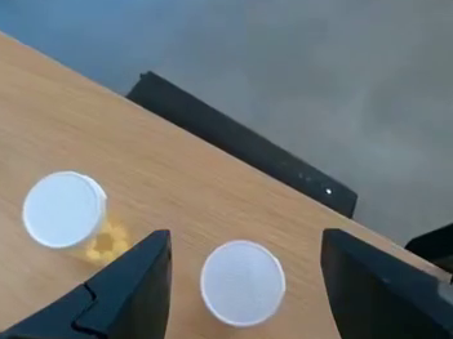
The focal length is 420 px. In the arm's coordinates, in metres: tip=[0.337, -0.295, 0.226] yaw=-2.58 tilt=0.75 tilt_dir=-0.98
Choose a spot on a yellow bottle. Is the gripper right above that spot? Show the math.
Yellow bottle: pixel (67, 213)
Spot straight below the gripper: (242, 288)
Error right in the image ≈ -0.059 m
Error up in the image ≈ 0.016 m
Image right, in the arm's axes = (cos(yaw), sin(yaw)) = (cos(-2.58), sin(-2.58)) = (-0.846, -0.533)
Image up, in the arm's axes = (-sin(yaw), cos(yaw)) = (0.533, -0.846)
Move = error right × image right + error up × image up = -0.059 × (-0.846, -0.533) + 0.016 × (0.533, -0.846) = (0.058, 0.018) m
Goal = tip + move = (0.337, -0.295) + (0.058, 0.018) = (0.395, -0.277) m
Distance to move = √(0.058² + 0.018²) = 0.061 m
Lined up (within 0.02 m)? 0.061 ≥ 0.02, so no
